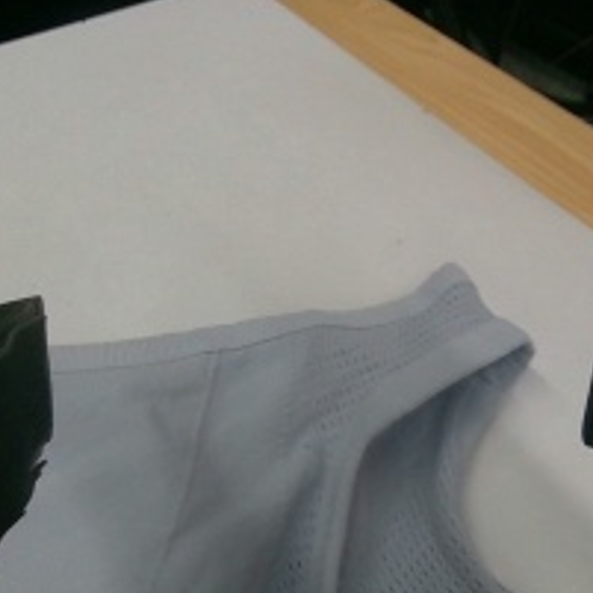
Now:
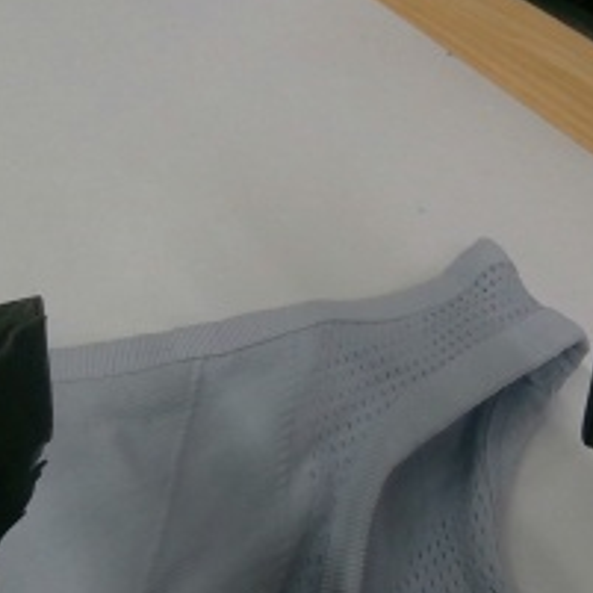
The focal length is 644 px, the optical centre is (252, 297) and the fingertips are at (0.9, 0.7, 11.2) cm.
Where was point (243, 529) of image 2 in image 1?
[251, 486]
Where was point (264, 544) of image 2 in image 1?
[268, 496]
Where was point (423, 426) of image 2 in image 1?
[397, 408]
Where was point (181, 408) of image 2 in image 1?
[201, 390]
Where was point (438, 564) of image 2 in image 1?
[409, 524]
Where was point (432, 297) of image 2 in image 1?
[406, 309]
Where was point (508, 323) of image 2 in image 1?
[468, 329]
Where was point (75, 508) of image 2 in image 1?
[114, 467]
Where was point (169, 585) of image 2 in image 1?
[193, 526]
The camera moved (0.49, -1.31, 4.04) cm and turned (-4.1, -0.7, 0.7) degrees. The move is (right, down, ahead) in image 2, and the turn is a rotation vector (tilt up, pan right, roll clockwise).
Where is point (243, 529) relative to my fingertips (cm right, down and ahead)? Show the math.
Match in image 1: (251, 486)
Lens distortion: small
Corrected for the turn = (251, 486) rotated by (4.1, 0.7, -0.7) degrees = (261, 437)
Parallax in y = 437 - 529 = -92 px
Pixels from centre = 437 - 297 = 140 px
Depth = (focal length * move down - pixels from centre * move ahead) / parallax = (644 * (-1.31) - 140 * 4.04) / (-92) = (-843.64 - 565.6) / (-92) = -1409.24 / (-92) = 15.3 cm
Right of the camera = (x - centre x) * depth / focal length = (243 - 252) * 15.3 / 644 = -0.2 cm
Down from the camera = (y - centre y) * depth / focal length = (529 - 297) * 15.3 / 644 = 5.5 cm
Offset = (right, down, depth) - fingertips = (-0.2, 5.5, 15.3) - (0.9, 0.7, 11.2) = (-1.1, 4.8, 4.1) cm
Between the fingers? no
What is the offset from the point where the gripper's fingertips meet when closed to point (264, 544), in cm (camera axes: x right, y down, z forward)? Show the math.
Match in image 1: (268, 496)
Lens distortion: small
Corrected for the turn = (268, 496) rotated by (4.1, 0.7, -0.7) degrees = (278, 446)
Parallax in y = 446 - 544 = -98 px
Pixels from centre = 446 - 297 = 149 px
Depth = (focal length * move down - pixels from centre * move ahead) / parallax = (644 * (-1.31) - 149 * 4.04) / (-98) = (-843.64 - 601.96) / (-98) = -1445.6 / (-98) = 14.8 cm
Right of the camera = (x - centre x) * depth / focal length = (264 - 252) * 14.8 / 644 = 0.3 cm
Down from the camera = (y - centre y) * depth / focal length = (544 - 297) * 14.8 / 644 = 5.7 cm
Offset = (right, down, depth) - fingertips = (0.3, 5.7, 14.8) - (0.9, 0.7, 11.2) = (-0.6, 5.0, 3.6) cm
Between the fingers? no
